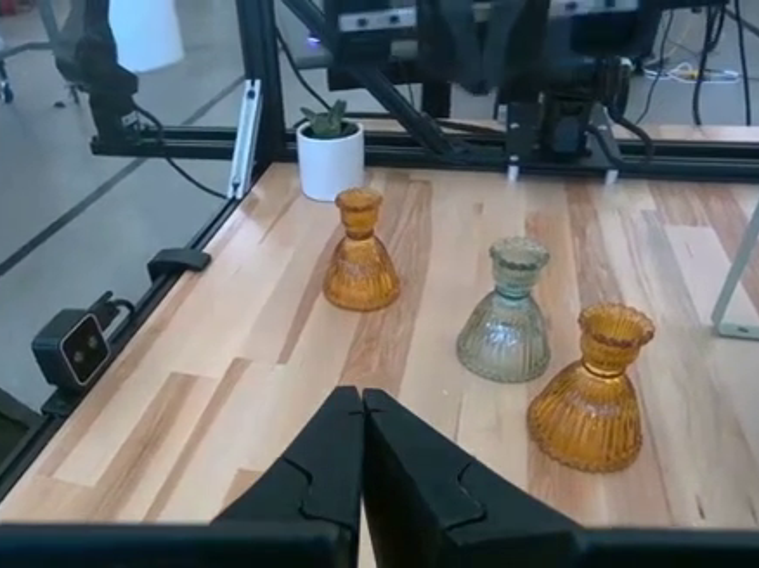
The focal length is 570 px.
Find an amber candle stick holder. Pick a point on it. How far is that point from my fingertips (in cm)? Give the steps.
Where the fingertips would meet: at (362, 411), depth ≈ 10.9 cm
Amber candle stick holder: at (586, 413), depth ≈ 33.3 cm
Forward = object depth − fingertip depth = 33.3 − 10.9 = 22.4 cm
Right of the fingertips ≈ 15.5 cm
Down from the fingertips ≈ 3.9 cm
Straight-line distance = √(forward² + right² + down²) = √(22.4² + 15.5² + 3.9²) = 27.5 cm
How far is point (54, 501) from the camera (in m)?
0.349
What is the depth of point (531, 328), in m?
0.397
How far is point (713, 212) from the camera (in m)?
0.560
